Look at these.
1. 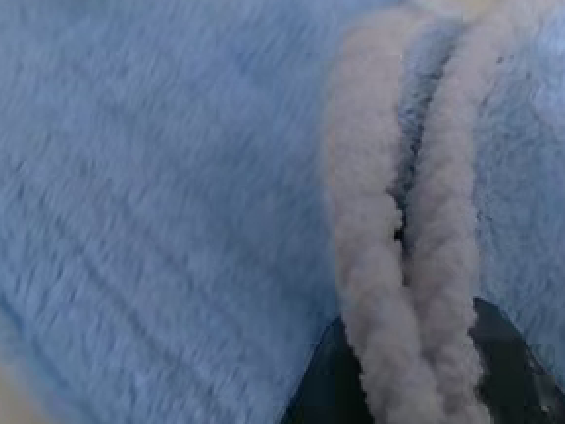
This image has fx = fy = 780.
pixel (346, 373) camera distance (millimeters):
67
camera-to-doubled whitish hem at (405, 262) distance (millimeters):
74
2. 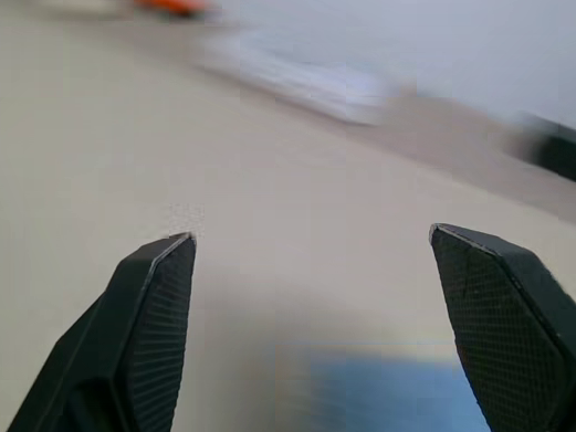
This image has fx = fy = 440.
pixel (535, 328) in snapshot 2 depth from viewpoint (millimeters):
65
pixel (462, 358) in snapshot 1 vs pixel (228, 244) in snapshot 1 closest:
pixel (462, 358) in snapshot 1
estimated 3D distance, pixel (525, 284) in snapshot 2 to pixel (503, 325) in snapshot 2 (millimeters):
8
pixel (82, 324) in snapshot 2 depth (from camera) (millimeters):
64
